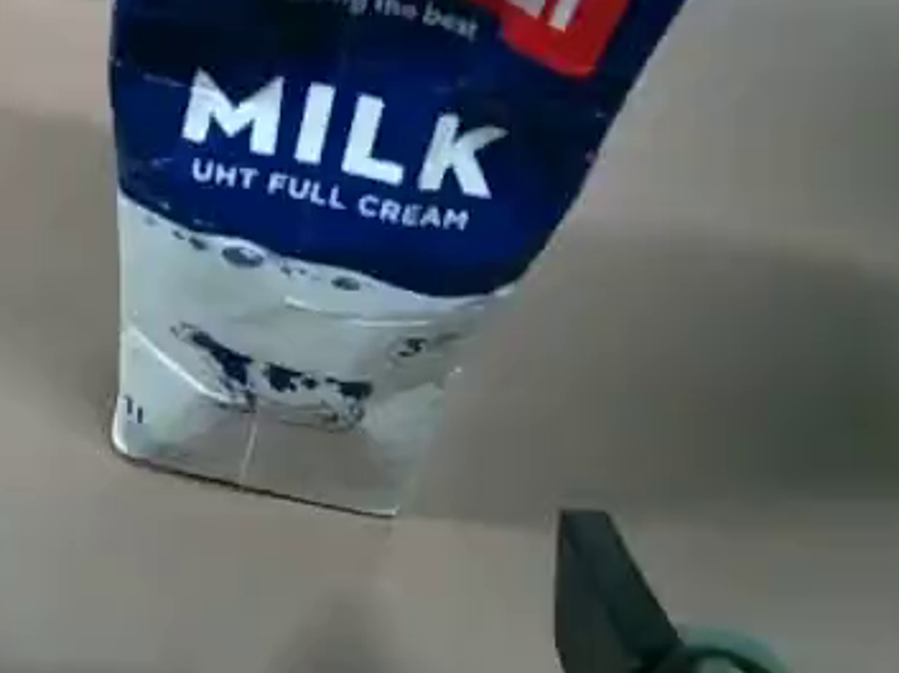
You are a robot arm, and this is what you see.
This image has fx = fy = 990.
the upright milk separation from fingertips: 8 cm.
